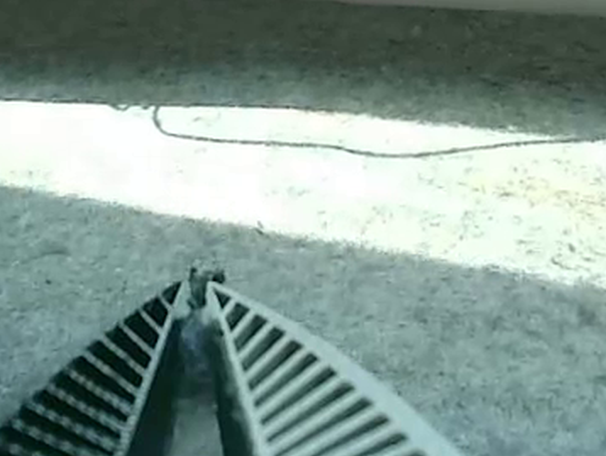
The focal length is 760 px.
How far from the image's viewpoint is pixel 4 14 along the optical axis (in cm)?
45.3

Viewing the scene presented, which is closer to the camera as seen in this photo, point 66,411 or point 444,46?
point 66,411

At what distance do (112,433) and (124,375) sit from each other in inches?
0.48

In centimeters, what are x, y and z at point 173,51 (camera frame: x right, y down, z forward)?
(-7.2, -9.8, 41.5)

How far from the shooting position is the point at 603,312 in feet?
0.912

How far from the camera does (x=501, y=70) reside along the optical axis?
15.52 inches

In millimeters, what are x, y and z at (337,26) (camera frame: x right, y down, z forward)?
(20, -115, 432)

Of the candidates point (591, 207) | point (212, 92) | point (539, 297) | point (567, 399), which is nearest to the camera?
point (567, 399)

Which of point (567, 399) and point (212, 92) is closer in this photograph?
point (567, 399)

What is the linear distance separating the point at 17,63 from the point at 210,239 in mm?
186

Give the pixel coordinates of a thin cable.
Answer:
(339, 148)

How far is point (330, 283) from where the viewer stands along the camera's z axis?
0.944 feet

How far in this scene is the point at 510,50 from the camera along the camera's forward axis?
0.410 meters

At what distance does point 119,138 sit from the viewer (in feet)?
1.172

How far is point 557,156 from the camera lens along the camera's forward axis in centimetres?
34.2

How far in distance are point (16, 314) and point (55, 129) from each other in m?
0.118

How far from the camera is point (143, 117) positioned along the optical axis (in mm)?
369

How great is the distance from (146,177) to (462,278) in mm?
141
